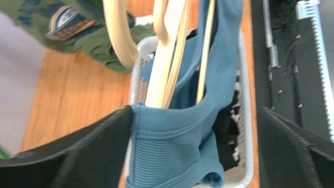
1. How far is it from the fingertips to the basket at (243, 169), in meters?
0.336 m
